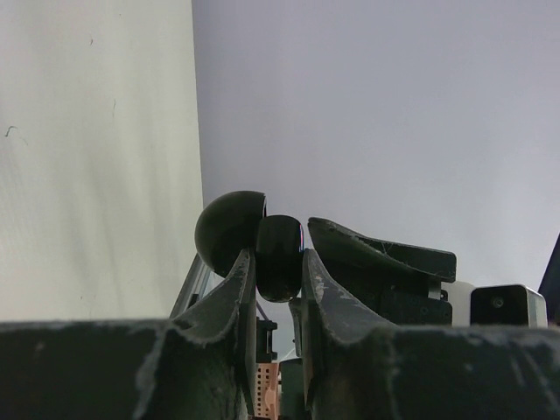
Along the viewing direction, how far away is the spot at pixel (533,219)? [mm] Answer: 849 mm.
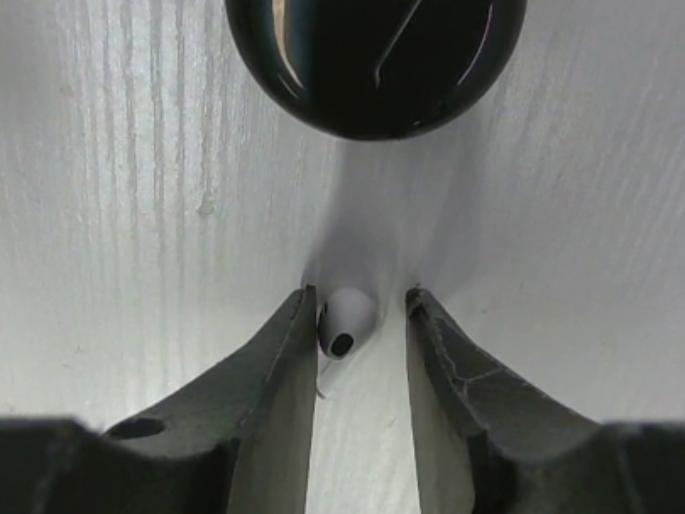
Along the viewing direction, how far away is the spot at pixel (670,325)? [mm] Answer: 152 mm.
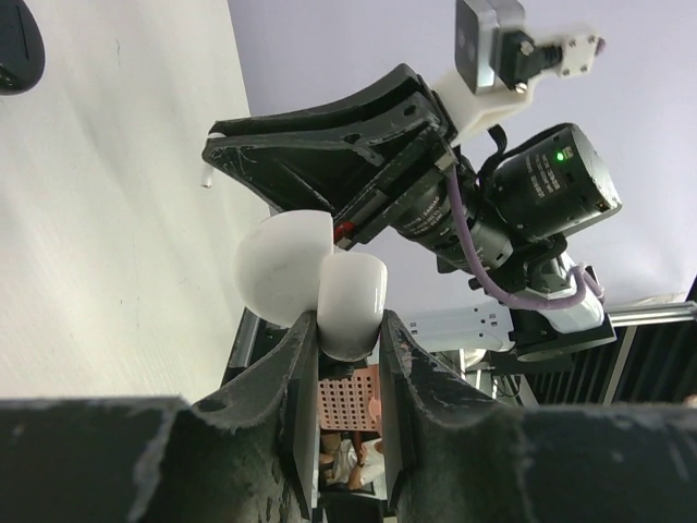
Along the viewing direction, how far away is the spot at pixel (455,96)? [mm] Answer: 234 mm.
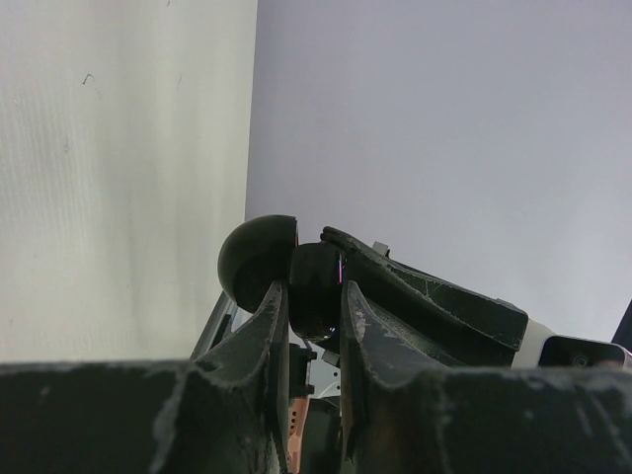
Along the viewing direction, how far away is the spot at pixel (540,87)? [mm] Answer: 717 mm.
